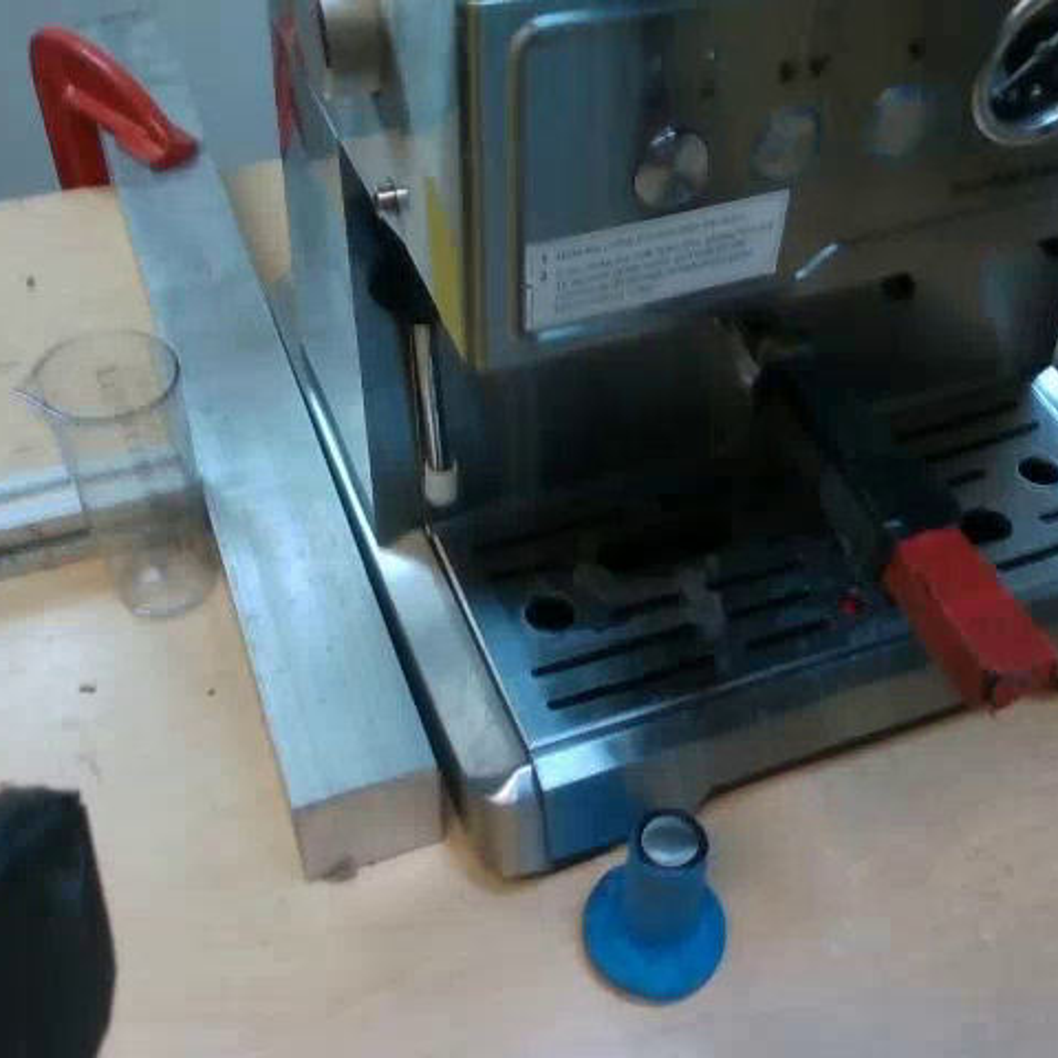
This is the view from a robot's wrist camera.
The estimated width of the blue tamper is 5 cm.
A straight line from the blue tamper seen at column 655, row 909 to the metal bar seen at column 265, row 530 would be 22 cm long.
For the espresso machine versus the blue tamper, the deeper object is the blue tamper.
